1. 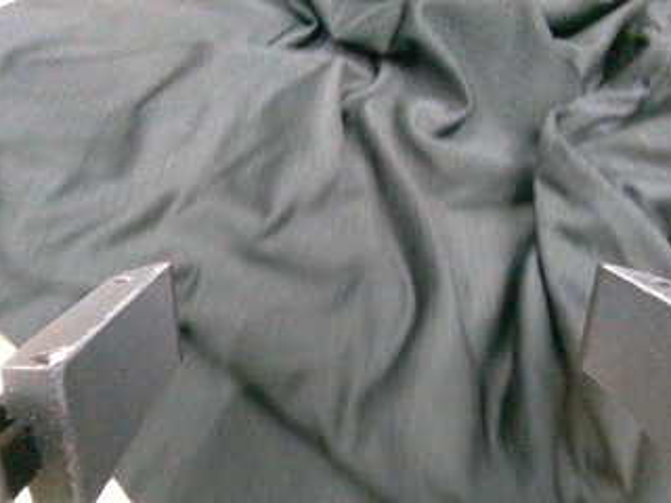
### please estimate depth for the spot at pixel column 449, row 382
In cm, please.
11.3 cm

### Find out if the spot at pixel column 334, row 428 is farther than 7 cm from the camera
Yep

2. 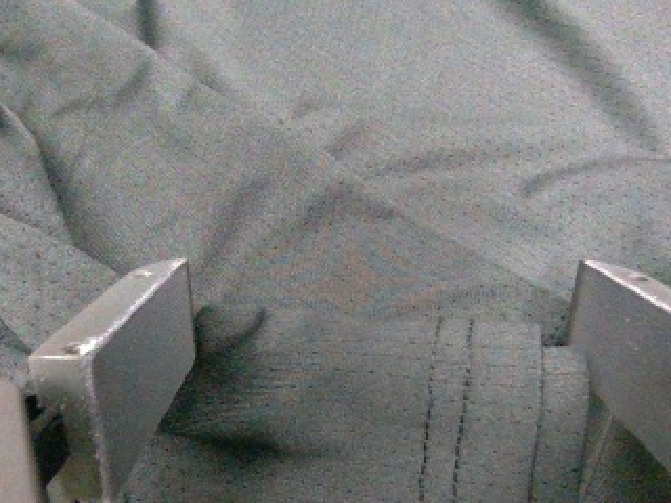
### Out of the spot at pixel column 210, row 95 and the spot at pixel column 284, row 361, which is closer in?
The spot at pixel column 284, row 361

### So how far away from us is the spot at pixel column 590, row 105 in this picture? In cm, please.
13.9 cm

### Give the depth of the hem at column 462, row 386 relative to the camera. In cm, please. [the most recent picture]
8.7 cm

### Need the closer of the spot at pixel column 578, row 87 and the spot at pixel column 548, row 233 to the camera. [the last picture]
The spot at pixel column 548, row 233

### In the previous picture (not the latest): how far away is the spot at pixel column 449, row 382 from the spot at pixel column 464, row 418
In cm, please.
1.2 cm

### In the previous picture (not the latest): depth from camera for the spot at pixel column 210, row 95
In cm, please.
17.2 cm

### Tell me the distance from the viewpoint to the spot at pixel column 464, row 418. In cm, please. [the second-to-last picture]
11.7 cm

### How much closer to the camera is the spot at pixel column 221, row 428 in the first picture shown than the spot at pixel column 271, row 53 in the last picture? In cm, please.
2.8 cm

